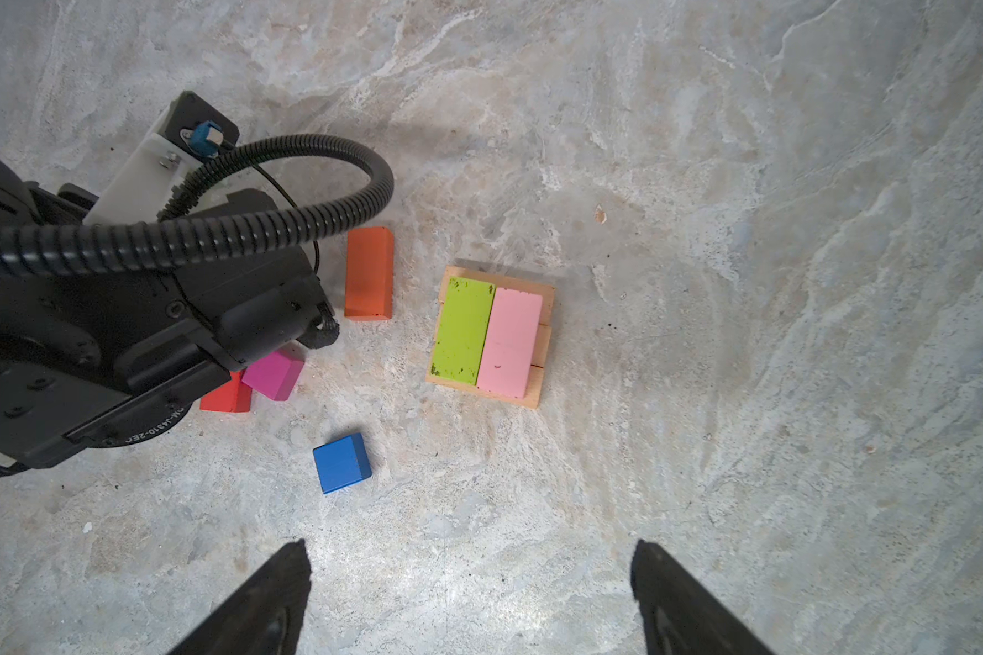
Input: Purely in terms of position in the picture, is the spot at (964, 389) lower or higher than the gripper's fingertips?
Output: higher
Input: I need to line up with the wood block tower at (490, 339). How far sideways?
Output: right by 16 millimetres
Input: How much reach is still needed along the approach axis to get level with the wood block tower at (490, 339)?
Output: 144 millimetres
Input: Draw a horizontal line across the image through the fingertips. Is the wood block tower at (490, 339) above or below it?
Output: above
